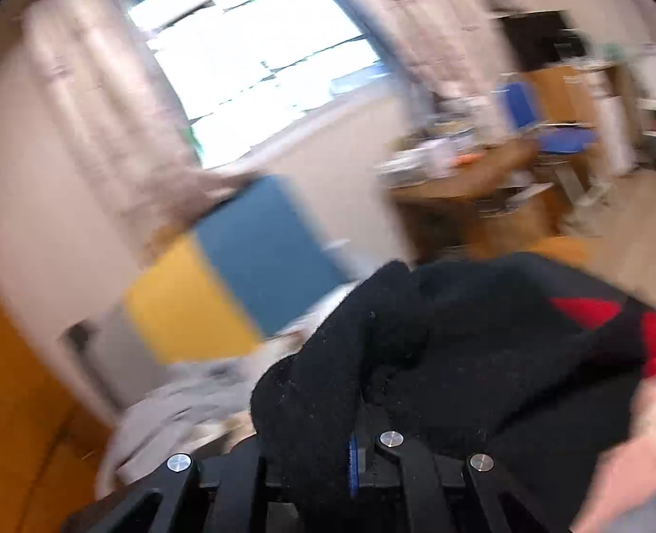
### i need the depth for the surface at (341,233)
About 1312 mm

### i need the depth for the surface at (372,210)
About 1313 mm

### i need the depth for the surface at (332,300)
About 860 mm

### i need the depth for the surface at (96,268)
About 1047 mm

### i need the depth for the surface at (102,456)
About 987 mm

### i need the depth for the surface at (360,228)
About 1325 mm

